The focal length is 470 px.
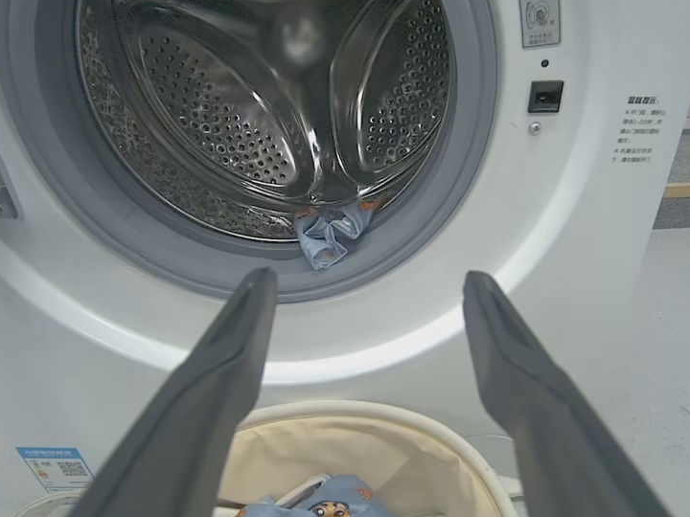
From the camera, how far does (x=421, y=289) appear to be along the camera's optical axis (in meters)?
0.411

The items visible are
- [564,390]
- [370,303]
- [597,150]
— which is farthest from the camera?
[370,303]

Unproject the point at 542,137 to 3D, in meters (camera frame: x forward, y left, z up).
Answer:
(0.328, -0.144, 0.088)

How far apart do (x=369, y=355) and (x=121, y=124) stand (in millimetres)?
306

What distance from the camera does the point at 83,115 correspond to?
381 millimetres

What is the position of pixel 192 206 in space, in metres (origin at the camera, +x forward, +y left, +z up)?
(0.445, 0.141, 0.048)

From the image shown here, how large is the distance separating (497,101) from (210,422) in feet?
1.000

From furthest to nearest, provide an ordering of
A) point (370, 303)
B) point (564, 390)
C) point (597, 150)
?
point (370, 303)
point (597, 150)
point (564, 390)

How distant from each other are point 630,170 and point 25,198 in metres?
0.452

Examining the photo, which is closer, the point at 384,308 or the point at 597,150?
the point at 597,150

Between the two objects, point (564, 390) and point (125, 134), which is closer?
point (564, 390)

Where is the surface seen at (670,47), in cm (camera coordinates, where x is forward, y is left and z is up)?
(27.4, -20.8, 13.5)

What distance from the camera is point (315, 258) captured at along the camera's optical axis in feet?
1.327

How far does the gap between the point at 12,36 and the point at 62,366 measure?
11.00 inches

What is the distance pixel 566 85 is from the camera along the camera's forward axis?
30.7 centimetres

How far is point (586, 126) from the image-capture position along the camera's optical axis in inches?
12.37

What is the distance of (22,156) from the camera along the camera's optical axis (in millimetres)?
349

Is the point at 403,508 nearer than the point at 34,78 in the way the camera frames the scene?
No

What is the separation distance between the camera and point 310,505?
0.384 meters

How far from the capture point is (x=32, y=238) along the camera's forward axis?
38.9 cm

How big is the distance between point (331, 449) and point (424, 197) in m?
0.265

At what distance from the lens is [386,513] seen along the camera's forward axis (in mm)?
400

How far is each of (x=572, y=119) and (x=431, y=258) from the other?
0.506 feet
